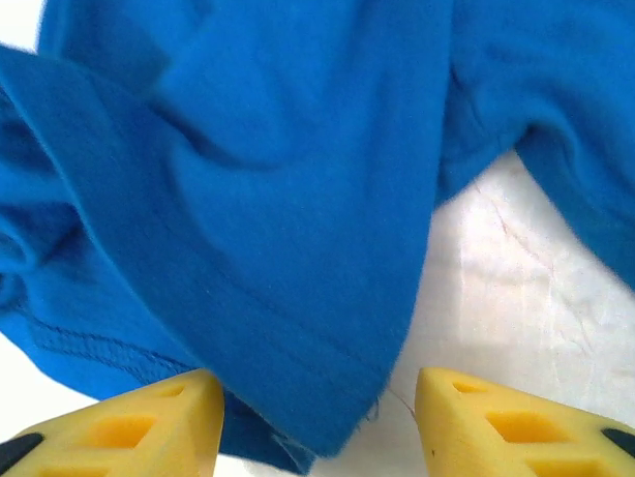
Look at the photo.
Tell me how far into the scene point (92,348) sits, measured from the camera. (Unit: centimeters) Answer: 11.3 cm
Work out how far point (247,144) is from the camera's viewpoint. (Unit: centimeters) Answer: 10.4 cm
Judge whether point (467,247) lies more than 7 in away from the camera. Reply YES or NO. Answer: NO
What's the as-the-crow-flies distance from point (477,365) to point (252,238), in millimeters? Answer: 63 mm
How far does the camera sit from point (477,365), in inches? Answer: 3.9 in
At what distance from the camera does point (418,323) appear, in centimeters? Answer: 10.3 cm
